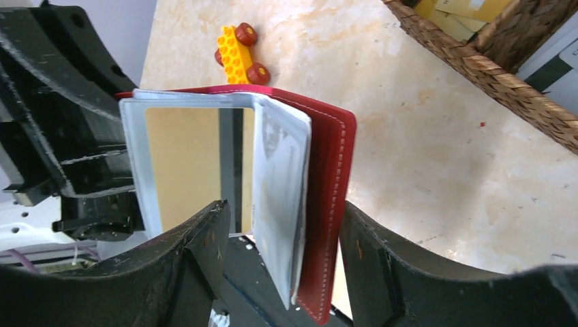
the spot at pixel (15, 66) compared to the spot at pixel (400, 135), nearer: The spot at pixel (15, 66).
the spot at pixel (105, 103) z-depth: 15.3 centimeters.
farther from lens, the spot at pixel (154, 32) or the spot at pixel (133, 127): The spot at pixel (154, 32).
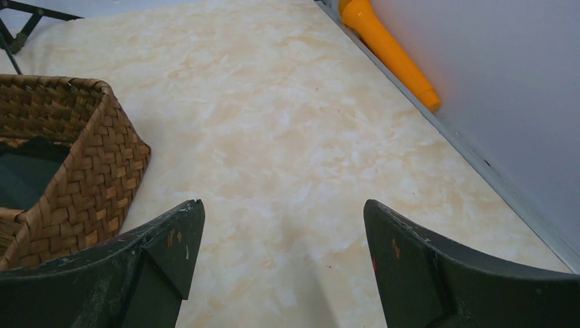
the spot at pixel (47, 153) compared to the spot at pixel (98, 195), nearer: The spot at pixel (98, 195).
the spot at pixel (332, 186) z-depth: 26.5 centimeters.
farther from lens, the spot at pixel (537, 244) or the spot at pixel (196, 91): The spot at pixel (196, 91).
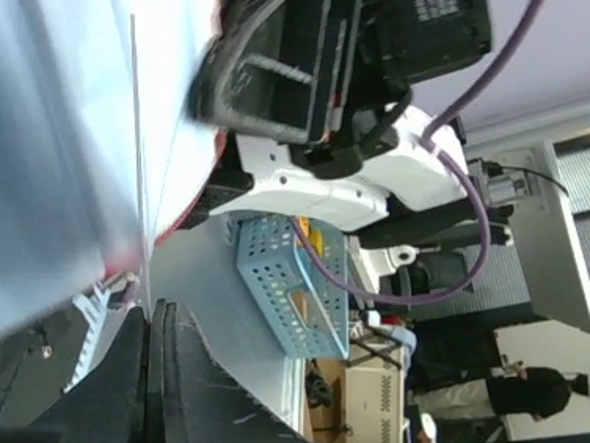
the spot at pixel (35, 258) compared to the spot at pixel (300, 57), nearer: The spot at pixel (35, 258).
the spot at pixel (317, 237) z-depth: 112.8 centimeters.
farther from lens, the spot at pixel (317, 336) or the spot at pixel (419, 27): The spot at pixel (317, 336).
